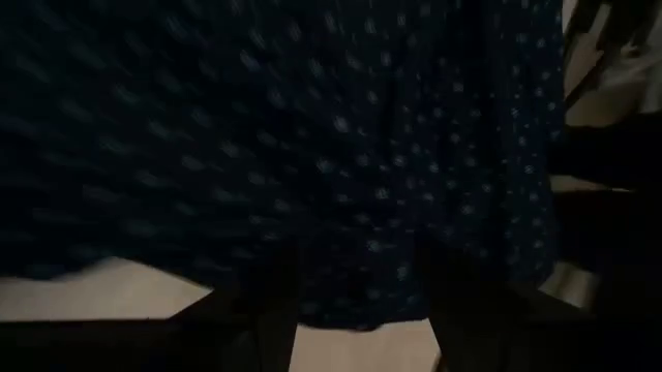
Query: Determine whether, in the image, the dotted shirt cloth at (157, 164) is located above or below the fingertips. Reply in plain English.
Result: The dotted shirt cloth at (157, 164) appears above the fingertips in the image.
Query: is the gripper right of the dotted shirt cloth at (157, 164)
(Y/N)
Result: Y
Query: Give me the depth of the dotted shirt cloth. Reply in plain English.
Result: The range from the camera to the dotted shirt cloth is 120 mm.
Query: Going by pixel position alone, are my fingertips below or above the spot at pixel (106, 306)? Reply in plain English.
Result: The fingertips appear above the spot at pixel (106, 306) in the image.
